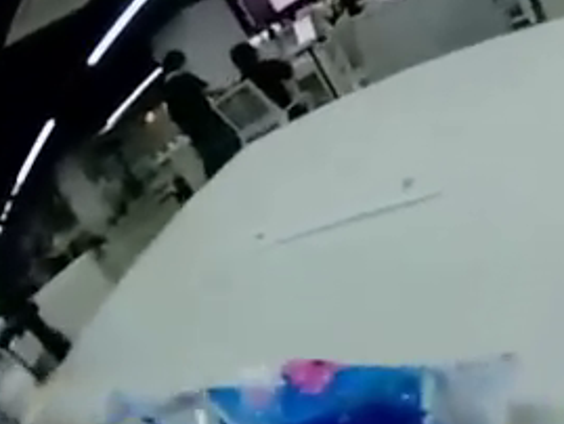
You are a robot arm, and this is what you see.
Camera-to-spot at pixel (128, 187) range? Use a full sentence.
The distance from the camera to the spot at pixel (128, 187) is 18.5 feet.
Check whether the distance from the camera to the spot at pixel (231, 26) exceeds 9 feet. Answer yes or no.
Yes.
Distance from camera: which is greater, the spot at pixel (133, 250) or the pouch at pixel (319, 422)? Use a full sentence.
For the spot at pixel (133, 250) versus the pouch at pixel (319, 422), the deeper object is the spot at pixel (133, 250).
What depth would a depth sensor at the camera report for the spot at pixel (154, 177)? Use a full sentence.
In this image, the depth of the spot at pixel (154, 177) is roughly 16.7 feet.
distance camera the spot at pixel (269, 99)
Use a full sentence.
The camera sees the spot at pixel (269, 99) at a depth of 10.2 feet.
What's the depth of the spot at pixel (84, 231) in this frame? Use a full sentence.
The depth at the spot at pixel (84, 231) is 17.6 feet.
